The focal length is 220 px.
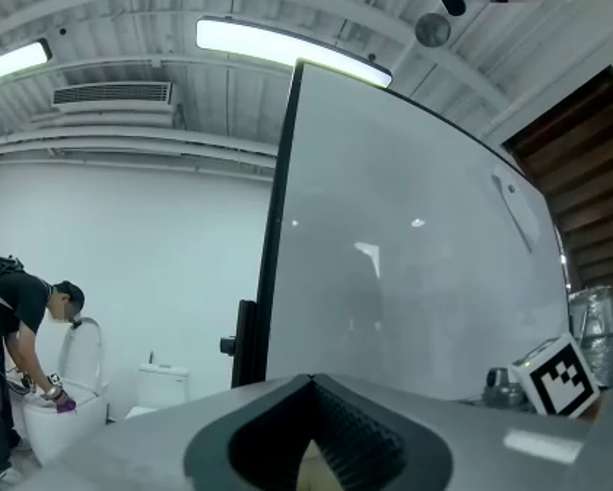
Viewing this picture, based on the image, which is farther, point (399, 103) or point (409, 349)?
point (399, 103)

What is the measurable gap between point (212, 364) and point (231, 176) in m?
1.857

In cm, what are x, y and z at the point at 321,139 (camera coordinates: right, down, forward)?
(2.8, -19.1, 37.7)

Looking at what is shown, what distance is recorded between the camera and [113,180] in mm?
1800

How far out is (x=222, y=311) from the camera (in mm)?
1866

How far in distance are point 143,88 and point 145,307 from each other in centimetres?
184.5

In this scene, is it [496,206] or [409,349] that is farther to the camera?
[496,206]

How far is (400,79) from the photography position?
1.396 meters

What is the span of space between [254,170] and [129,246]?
4.637ft

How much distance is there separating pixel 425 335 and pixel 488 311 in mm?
203

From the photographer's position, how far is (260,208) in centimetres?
220.8

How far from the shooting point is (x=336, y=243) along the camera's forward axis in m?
0.320

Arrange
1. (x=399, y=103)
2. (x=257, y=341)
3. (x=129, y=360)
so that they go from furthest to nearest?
(x=129, y=360)
(x=399, y=103)
(x=257, y=341)

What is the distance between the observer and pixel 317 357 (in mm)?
263

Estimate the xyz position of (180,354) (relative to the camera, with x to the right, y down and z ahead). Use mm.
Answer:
(-1121, 957, 1654)

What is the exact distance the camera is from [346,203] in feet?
1.140

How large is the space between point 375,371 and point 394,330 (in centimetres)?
6.7

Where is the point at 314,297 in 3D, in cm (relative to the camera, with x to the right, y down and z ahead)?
(1.1, 6.9, 28.6)

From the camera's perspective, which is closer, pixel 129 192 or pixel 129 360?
pixel 129 360

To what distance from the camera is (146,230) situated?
1.812 metres

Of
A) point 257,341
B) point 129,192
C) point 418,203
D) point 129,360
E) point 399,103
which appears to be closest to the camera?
point 257,341

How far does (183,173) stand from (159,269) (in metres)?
1.006

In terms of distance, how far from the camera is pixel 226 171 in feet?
6.684
